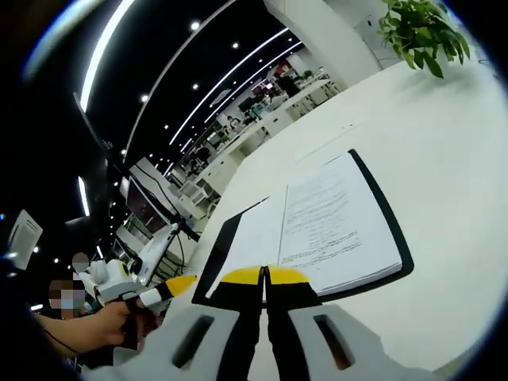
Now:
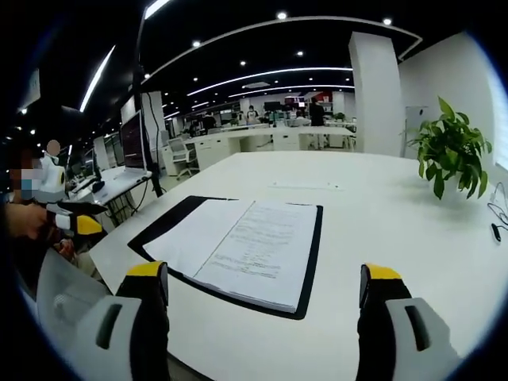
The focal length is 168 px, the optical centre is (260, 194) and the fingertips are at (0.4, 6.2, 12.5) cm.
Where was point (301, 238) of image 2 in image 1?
[356, 188]
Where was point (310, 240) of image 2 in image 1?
[366, 183]
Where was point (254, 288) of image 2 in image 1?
[346, 269]
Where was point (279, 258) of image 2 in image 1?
[350, 222]
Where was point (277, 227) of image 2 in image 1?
[326, 194]
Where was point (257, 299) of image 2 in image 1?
[357, 279]
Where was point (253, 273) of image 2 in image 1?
[334, 254]
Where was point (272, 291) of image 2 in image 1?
[368, 261]
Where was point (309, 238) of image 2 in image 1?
[364, 183]
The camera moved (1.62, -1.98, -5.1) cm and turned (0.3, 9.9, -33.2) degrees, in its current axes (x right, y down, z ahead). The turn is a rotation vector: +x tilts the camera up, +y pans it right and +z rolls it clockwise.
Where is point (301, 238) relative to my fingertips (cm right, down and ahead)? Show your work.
Match in image 1: (356, 188)
Lens distortion: too large to triangulate
Depth ≈ 32.7 cm
Right of the camera ≈ 8.2 cm
Down from the camera ≈ 9.0 cm
Offset = (right, down, depth) - fingertips = (8.2, 9.0, 32.7) - (0.4, 6.2, 12.5) = (7.8, 2.8, 20.2) cm
Would closing now pinch that exact spot? no
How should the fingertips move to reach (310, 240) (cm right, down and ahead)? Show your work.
Match in image 1: (366, 183)
Lens distortion: too large to triangulate
Depth ≈ 31.9 cm
Right of the camera ≈ 10.1 cm
Down from the camera ≈ 9.2 cm
Offset = (right, down, depth) - fingertips = (10.1, 9.2, 31.9) - (0.4, 6.2, 12.5) = (9.7, 3.0, 19.4) cm
Would closing now pinch that exact spot? no
